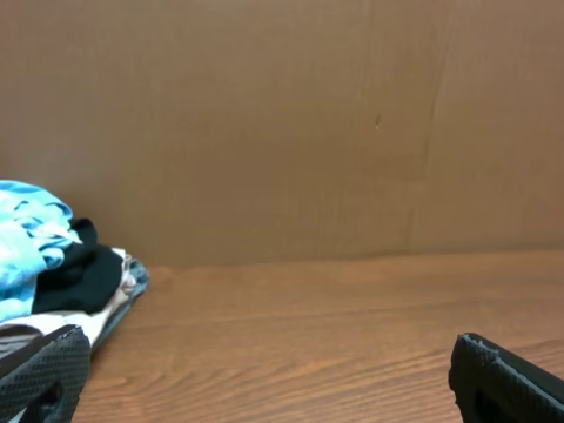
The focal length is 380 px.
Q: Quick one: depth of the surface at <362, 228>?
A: 682 millimetres.
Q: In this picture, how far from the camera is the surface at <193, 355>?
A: 438 millimetres.
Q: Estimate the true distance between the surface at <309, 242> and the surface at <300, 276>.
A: 72 millimetres.
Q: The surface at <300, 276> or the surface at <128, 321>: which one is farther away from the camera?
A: The surface at <300, 276>.
